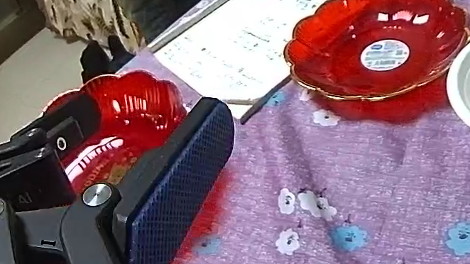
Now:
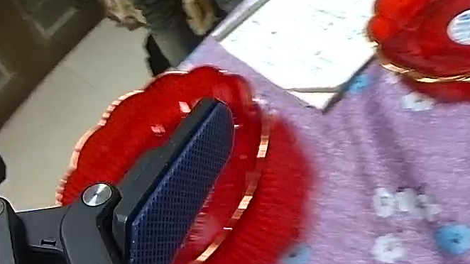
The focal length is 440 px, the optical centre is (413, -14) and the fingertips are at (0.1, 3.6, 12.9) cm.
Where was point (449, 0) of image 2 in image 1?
[363, 30]
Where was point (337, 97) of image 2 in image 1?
[254, 109]
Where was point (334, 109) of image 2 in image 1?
[251, 120]
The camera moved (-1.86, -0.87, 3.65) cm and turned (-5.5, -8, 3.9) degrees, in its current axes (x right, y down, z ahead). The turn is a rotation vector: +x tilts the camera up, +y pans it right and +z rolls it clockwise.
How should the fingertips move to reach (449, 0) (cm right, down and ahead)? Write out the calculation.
Match in image 1: (363, 30)
Lens distortion: small
With the camera's turn undone = (363, 30) rotated by (5.5, 8, -3.9) degrees = (426, -11)
Shift in x = 426 - 449 = -23 px
Pixels from centre = 426 - 413 = 13 px
Depth = (focal length × move right - pixels from centre × move ahead) / shift = (440 × (-1.86) - 13 × 3.65) / (-23) = (-818.4 - 47.45) / (-23) = -865.85 / (-23) = 37.6 cm
Right of the camera = (x - centre x) × depth / focal length = (449 - 413) × 37.6 / 440 = 3.1 cm
Down from the camera = (y - centre y) × depth / focal length = (0 - (-14)) × 37.6 / 440 = 1.2 cm
Offset = (right, down, depth) - fingertips = (3.1, 1.2, 37.6) - (0.1, 3.6, 12.9) = (3.0, -2.4, 24.7) cm
Would closing now pinch that exact spot? no
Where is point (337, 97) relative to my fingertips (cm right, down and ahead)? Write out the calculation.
Match in image 1: (254, 109)
Lens distortion: too large to triangulate
Depth ≈ 32.1 cm
Right of the camera ≈ -5.7 cm
Down from the camera ≈ 8.4 cm
Offset = (right, down, depth) - fingertips = (-5.7, 8.4, 32.1) - (0.1, 3.6, 12.9) = (-5.8, 4.8, 19.2) cm
Would closing now pinch that exact spot? no
